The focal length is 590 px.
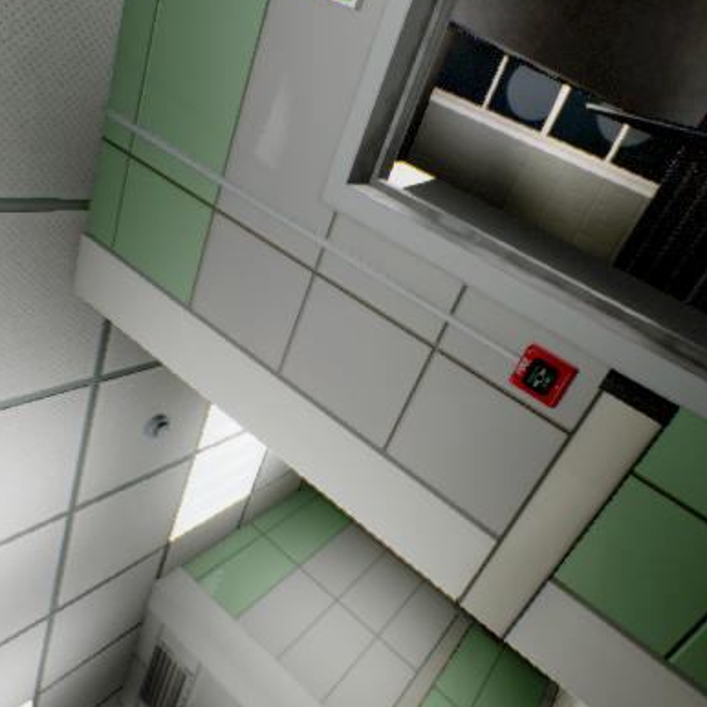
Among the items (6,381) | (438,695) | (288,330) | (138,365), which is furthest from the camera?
(438,695)

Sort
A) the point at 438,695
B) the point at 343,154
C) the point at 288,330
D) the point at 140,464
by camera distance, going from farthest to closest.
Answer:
the point at 438,695 → the point at 140,464 → the point at 288,330 → the point at 343,154

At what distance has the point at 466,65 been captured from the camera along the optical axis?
25.7 ft

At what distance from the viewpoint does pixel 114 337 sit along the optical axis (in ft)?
10.2

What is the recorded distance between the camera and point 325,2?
178 centimetres

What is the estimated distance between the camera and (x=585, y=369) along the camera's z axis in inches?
62.4

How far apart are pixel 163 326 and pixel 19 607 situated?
252 cm

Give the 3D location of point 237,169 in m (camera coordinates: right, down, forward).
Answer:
(-0.41, -0.65, 2.09)

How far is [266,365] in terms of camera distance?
86.7 inches

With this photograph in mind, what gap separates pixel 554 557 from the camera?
5.55ft

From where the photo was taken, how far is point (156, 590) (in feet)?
16.6

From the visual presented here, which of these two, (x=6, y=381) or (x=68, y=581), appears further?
(x=68, y=581)

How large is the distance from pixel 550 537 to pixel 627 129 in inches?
266

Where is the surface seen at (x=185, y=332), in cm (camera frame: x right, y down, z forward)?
(-68, -8, 238)

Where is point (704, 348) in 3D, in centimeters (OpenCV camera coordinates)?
(94, -1, 156)

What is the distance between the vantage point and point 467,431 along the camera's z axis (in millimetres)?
1815

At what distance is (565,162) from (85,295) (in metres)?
6.32

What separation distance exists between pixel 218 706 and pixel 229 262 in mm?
4375

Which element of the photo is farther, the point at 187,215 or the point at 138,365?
the point at 138,365

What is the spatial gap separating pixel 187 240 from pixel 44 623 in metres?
3.25

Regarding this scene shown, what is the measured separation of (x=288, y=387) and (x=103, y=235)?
1.15 meters

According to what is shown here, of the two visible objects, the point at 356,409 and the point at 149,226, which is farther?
the point at 149,226

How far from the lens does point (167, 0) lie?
2.10m
